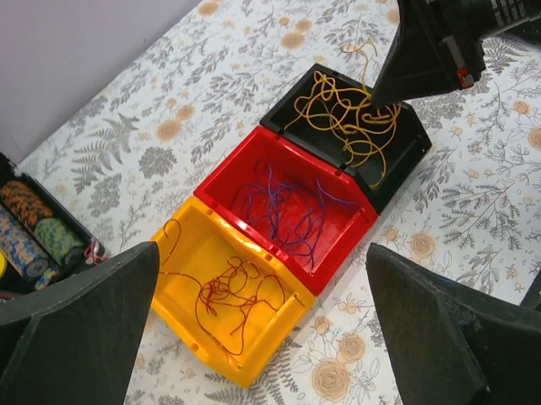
Input: Looking at this photo, what's the depth of point (413, 217) (mm)? Answer in a sentence.
Output: In this image, the depth of point (413, 217) is roughly 443 millimetres.
Input: Of point (39, 42) and point (513, 232), which is a longer way from the camera? Answer in a sentence.
Output: Given point (39, 42) and point (513, 232), the farther one from the lens is point (39, 42).
Input: Who is nearer to the camera, point (459, 298) or point (256, 175)? Answer in a sentence.
Output: Between point (459, 298) and point (256, 175), the lens is nearest to point (459, 298).
Input: How much distance lies between point (459, 298) and point (39, 42), point to point (mm)? Answer in a sentence.
Output: The actual distance between point (459, 298) and point (39, 42) is close to 641 millimetres.
Input: does point (189, 123) exceed 400 millimetres in distance from the camera
Output: Yes
